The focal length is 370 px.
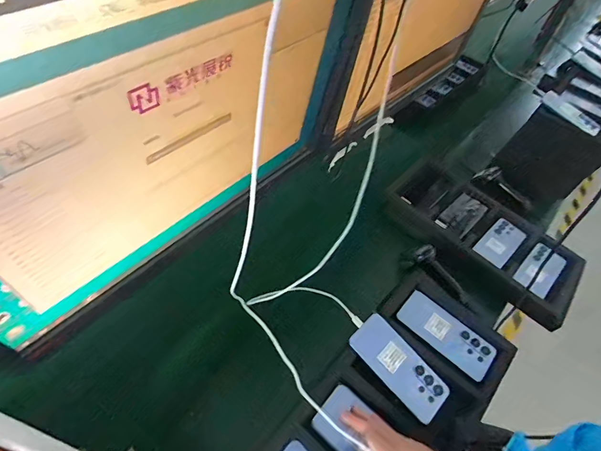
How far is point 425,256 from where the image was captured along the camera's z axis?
33.44 inches

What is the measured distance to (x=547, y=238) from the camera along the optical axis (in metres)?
0.905

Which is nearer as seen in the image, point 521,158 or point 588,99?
point 588,99

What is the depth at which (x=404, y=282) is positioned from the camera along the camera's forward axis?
87.1 cm

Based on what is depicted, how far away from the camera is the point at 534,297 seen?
31.42 inches

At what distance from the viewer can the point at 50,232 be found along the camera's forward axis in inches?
8.95

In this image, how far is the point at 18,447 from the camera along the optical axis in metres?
0.325

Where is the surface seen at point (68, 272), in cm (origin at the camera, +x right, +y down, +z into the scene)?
(-16.7, 3.4, 26.9)

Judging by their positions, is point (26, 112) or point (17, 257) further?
point (17, 257)

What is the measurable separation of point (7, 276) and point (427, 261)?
0.785 meters

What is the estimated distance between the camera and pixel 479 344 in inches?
25.10

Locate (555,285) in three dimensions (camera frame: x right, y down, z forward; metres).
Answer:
(0.554, 0.131, 0.808)

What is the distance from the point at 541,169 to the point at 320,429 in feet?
3.274

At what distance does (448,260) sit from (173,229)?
677 mm

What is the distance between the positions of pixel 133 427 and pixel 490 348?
23.13 inches

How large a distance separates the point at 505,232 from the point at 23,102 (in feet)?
3.176

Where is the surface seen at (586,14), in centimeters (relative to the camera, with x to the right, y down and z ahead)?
(115.2, -85.0, 149.8)

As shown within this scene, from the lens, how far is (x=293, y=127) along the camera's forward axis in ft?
1.279

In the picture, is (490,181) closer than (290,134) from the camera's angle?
No

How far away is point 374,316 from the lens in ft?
2.078

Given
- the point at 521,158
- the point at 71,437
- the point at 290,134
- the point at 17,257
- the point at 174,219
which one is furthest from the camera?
the point at 521,158

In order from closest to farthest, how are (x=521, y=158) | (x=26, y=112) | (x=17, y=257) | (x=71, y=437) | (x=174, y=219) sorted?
(x=26, y=112), (x=17, y=257), (x=174, y=219), (x=71, y=437), (x=521, y=158)

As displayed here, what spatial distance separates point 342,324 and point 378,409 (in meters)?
0.141
